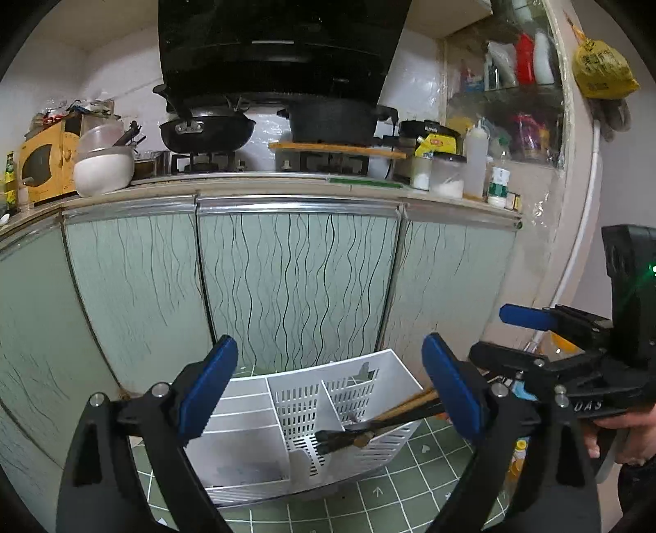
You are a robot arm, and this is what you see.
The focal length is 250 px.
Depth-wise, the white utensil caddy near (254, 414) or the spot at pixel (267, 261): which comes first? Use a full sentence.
Of the white utensil caddy near (254, 414) and the spot at pixel (267, 261), nearest the camera position is the white utensil caddy near (254, 414).
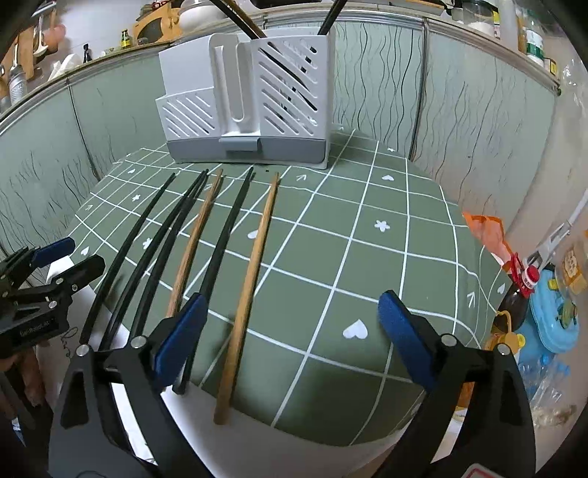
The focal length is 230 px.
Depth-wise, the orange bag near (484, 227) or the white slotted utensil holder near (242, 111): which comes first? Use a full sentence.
Of the orange bag near (484, 227) and the white slotted utensil holder near (242, 111), nearest the camera position is the white slotted utensil holder.
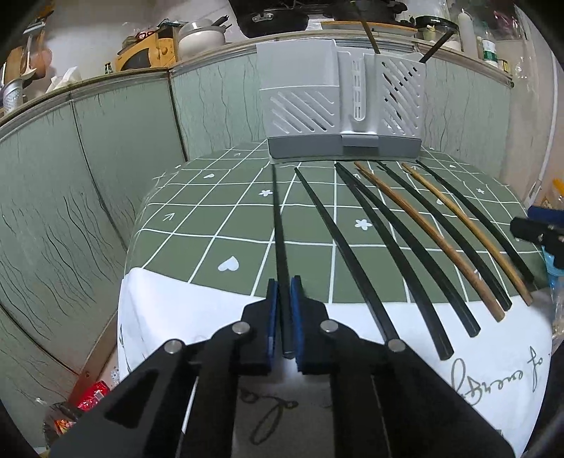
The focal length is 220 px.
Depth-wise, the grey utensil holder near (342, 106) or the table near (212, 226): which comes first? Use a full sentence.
Of the grey utensil holder near (342, 106) and the table near (212, 226), nearest the camera position is the table.
